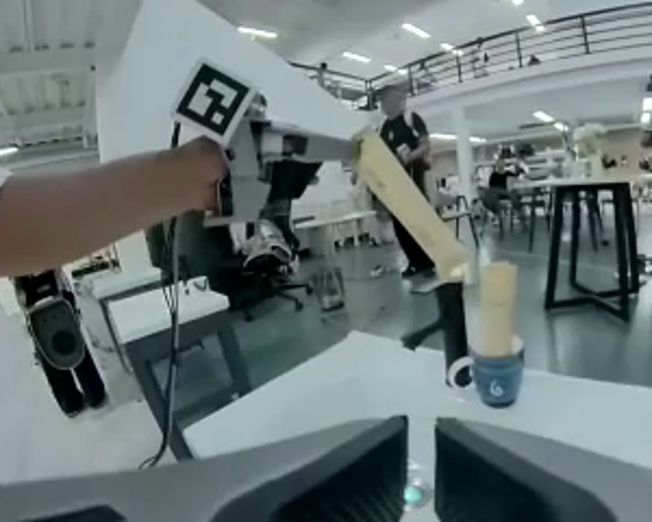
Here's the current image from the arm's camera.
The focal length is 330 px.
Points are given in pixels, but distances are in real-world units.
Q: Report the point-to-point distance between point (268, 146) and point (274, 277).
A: approximately 2.63 m
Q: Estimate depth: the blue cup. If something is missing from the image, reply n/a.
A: approximately 0.38 m
